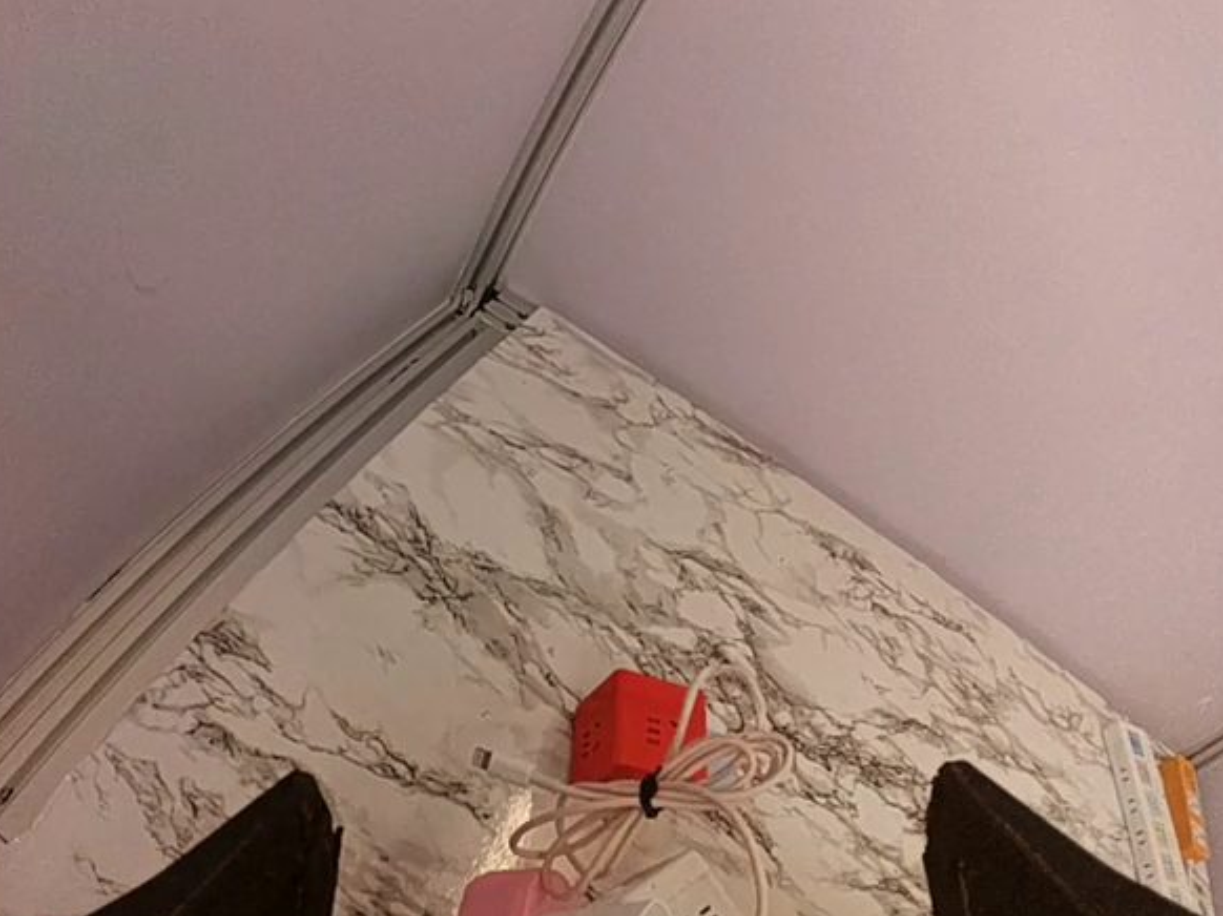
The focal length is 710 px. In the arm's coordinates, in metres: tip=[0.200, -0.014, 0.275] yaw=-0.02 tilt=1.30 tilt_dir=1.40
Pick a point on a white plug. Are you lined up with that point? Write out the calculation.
White plug: pixel (700, 908)
Going straight down, the gripper lands: below the image
Gap right in the image: about 0.154 m
Gap up in the image: about 0.035 m
Image right, in the arm's axes = (cos(yaw), sin(yaw)) = (cos(-0.02), sin(-0.02)) = (1.000, -0.020)
Image up, in the arm's axes = (-sin(yaw), cos(yaw)) = (0.020, 1.000)
Move = gap right * image right + gap up * image up = 0.154 * (1.000, -0.020) + 0.035 * (0.020, 1.000) = (0.155, 0.032) m
Target = tip + move = (0.200, -0.014) + (0.155, 0.032) = (0.355, 0.018) m
Length of the move = sqrt(0.155^2 + 0.032^2) = 0.158 m
Lined up (within 0.02 m)? 0.158 >= 0.02, so no
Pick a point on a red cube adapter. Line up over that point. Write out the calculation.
Red cube adapter: pixel (625, 723)
Going straight down, the gripper lands: below the image
Gap right in the image: about 0.112 m
Gap up in the image: about 0.131 m
Image right, in the arm's axes = (cos(yaw), sin(yaw)) = (cos(-0.02), sin(-0.02)) = (1.000, -0.020)
Image up, in the arm's axes = (-sin(yaw), cos(yaw)) = (0.020, 1.000)
Move = gap right * image right + gap up * image up = 0.112 * (1.000, -0.020) + 0.131 * (0.020, 1.000) = (0.115, 0.129) m
Target = tip + move = (0.200, -0.014) + (0.115, 0.129) = (0.315, 0.115) m
Length of the move = sqrt(0.115^2 + 0.129^2) = 0.173 m
Already lined up (within 0.02 m)? 0.173 >= 0.02, so no
